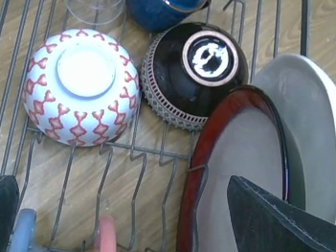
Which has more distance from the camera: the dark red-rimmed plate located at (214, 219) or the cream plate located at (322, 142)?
The dark red-rimmed plate is further.

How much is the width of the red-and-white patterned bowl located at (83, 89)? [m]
That'd be about 0.10 m.

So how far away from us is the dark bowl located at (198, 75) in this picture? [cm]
Estimated at 34 cm.

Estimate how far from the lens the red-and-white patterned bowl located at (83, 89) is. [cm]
The red-and-white patterned bowl located at (83, 89) sits about 32 cm away.

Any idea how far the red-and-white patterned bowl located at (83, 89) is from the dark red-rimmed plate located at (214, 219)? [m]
It's about 0.16 m.

